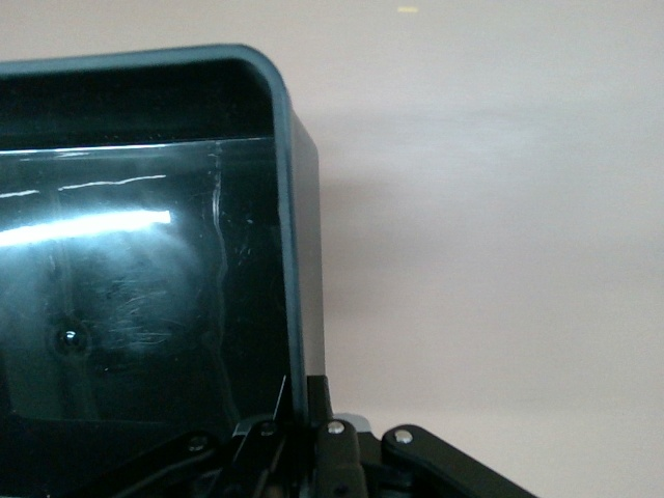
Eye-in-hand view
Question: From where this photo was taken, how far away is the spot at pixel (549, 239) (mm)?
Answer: Somewhere near 334 mm.

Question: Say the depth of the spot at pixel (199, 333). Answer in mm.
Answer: Maybe 251 mm.

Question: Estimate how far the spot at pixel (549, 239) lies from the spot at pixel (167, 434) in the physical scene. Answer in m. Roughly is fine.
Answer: Straight line: 0.33 m.

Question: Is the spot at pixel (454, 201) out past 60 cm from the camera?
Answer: no

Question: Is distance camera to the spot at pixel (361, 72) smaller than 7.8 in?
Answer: no

